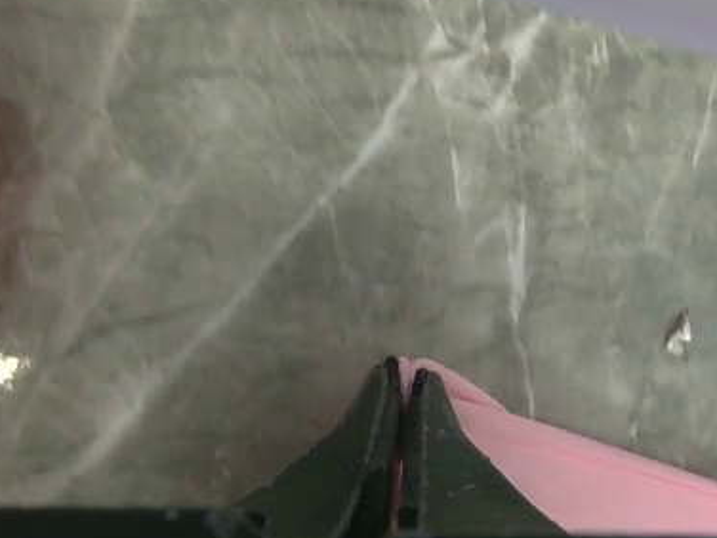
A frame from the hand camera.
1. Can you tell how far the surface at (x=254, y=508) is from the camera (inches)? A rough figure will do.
The depth is 3 inches.
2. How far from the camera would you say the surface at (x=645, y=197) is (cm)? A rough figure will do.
The depth is 22 centimetres.
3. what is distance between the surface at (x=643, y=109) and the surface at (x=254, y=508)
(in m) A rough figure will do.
About 0.19 metres apart.
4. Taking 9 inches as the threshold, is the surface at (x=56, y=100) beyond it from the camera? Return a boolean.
False
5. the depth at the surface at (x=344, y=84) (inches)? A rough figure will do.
The camera is 7 inches from the surface at (x=344, y=84).
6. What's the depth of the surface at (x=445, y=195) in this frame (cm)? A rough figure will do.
It's 20 centimetres away.
